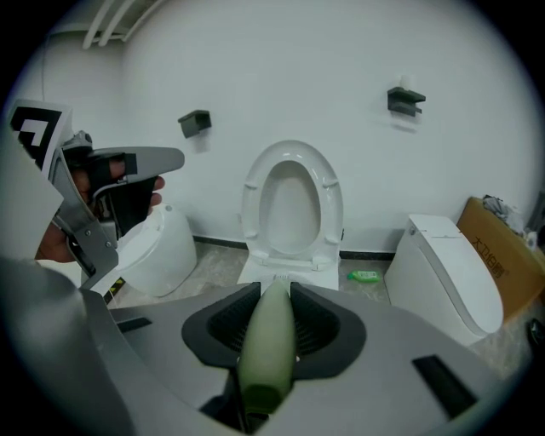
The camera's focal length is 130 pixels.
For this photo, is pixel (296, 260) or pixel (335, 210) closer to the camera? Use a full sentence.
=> Between pixel (296, 260) and pixel (335, 210), the one more in the foreground is pixel (335, 210).
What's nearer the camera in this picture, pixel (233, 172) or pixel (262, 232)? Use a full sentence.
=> Of pixel (233, 172) and pixel (262, 232), the camera is closer to pixel (262, 232).
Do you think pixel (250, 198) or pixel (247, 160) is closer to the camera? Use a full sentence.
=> Checking pixel (250, 198) against pixel (247, 160), the one with less depth is pixel (250, 198).
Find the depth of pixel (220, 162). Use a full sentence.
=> Along the camera's viewing axis, pixel (220, 162) is 29.6 in out.
